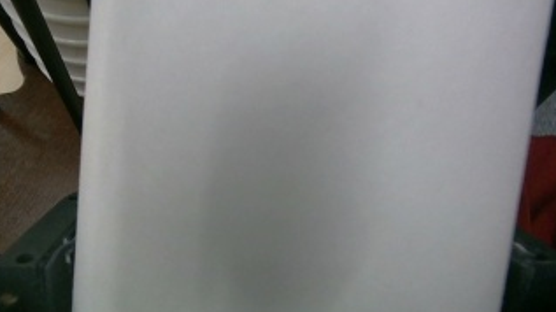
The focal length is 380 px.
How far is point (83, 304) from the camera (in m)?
0.065
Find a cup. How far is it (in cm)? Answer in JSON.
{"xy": [307, 181], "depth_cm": 5.3}
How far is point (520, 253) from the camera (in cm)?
6.7
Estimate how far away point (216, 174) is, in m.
0.054
